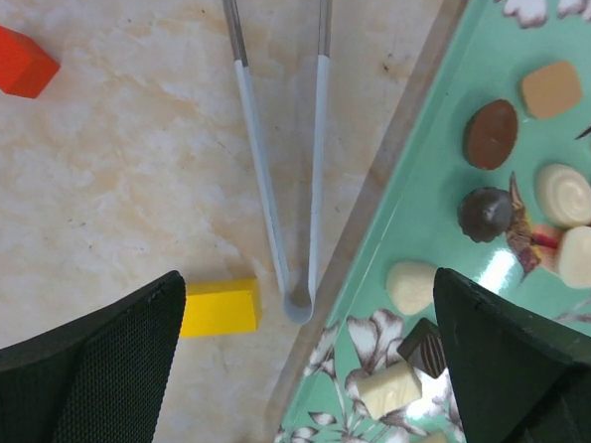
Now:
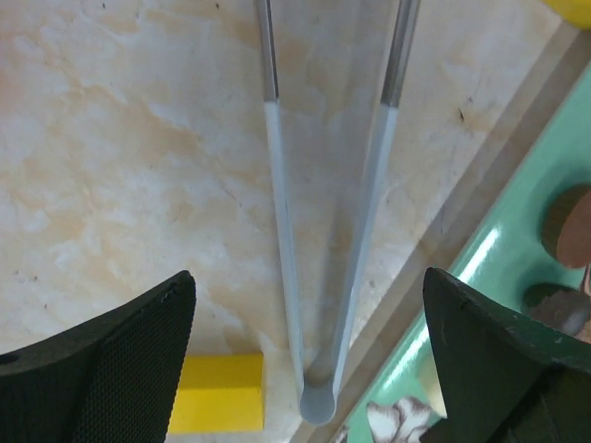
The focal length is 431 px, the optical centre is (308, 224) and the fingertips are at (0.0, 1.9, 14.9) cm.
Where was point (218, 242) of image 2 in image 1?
[215, 184]
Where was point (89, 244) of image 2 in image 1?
[122, 193]
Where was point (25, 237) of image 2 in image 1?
[77, 192]
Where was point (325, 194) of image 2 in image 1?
[291, 137]
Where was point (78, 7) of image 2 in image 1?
[113, 23]
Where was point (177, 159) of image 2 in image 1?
[182, 121]
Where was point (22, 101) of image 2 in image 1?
[77, 91]
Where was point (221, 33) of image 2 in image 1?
[206, 29]
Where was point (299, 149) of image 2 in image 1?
[267, 104]
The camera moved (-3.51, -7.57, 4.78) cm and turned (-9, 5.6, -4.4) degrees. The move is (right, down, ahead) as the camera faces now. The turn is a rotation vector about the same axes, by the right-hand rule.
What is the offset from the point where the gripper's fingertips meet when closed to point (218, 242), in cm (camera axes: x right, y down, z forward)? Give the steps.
In image 1: (215, 184)
Lens distortion: small
With the camera's turn undone = (215, 184) rotated by (9, -5.6, 4.4) degrees = (173, 103)
Shift in y = 103 - 242 = -139 px
Pixels from centre = 103 - 224 = -121 px
Depth = (focal length * move down - pixels from centre * move ahead) / shift = (431 * (-7.57) - (-121) * 4.78) / (-139) = (-3262.67 - (-578.38)) / (-139) = -2684.29 / (-139) = 19.3 cm
Right of the camera = (x - centre x) * depth / focal length = (218 - 308) * 19.3 / 431 = -4.0 cm
Down from the camera = (y - centre y) * depth / focal length = (242 - 224) * 19.3 / 431 = 0.8 cm
Offset = (right, down, depth) - fingertips = (-4.0, 0.8, 19.3) - (0.0, 1.9, 14.9) = (-4.0, -1.1, 4.4) cm
Would the fingertips close on that exact spot? no
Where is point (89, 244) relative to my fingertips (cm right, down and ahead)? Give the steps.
In image 1: (122, 193)
Lens distortion: small
With the camera's turn undone = (122, 193) rotated by (9, -5.6, 4.4) degrees = (69, 103)
Shift in y = 103 - 244 = -141 px
Pixels from centre = 103 - 224 = -121 px
Depth = (focal length * move down - pixels from centre * move ahead) / shift = (431 * (-7.57) - (-121) * 4.78) / (-141) = (-3262.67 - (-578.38)) / (-141) = -2684.29 / (-141) = 19.0 cm
Right of the camera = (x - centre x) * depth / focal length = (89 - 308) * 19.0 / 431 = -9.7 cm
Down from the camera = (y - centre y) * depth / focal length = (244 - 224) * 19.0 / 431 = 0.9 cm
Offset = (right, down, depth) - fingertips = (-9.7, 0.9, 19.0) - (0.0, 1.9, 14.9) = (-9.7, -1.0, 4.1) cm
Would the fingertips close on that exact spot? no
